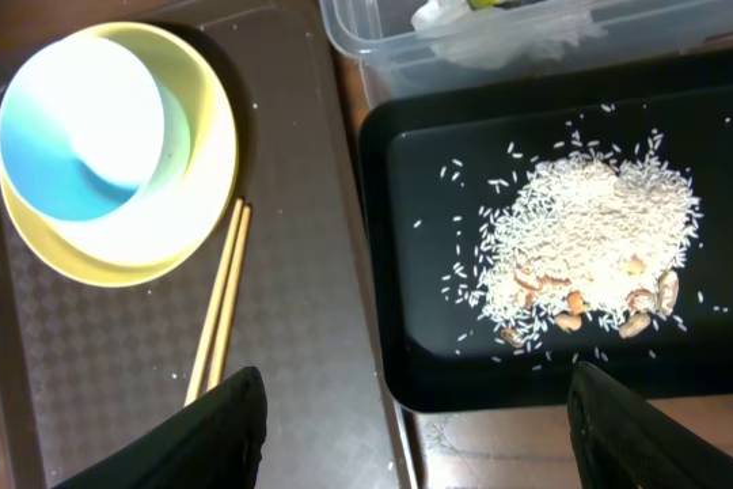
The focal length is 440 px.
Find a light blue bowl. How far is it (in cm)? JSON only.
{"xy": [82, 121], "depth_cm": 32.2}
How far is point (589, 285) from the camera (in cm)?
27.8
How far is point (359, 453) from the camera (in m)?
0.30
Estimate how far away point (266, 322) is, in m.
0.31
